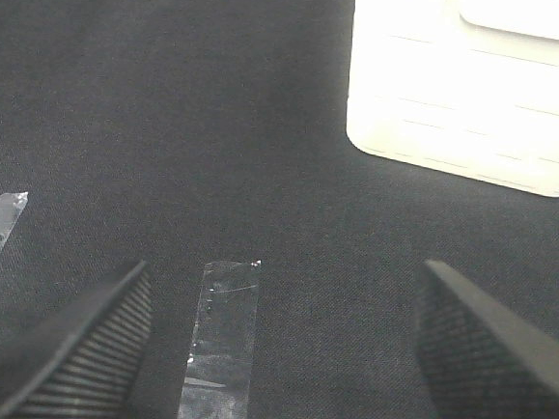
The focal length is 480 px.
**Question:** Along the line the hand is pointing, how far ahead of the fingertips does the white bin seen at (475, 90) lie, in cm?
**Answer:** 24.5 cm in the pointing direction.

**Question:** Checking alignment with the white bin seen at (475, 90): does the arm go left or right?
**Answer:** The white bin seen at (475, 90)? right.

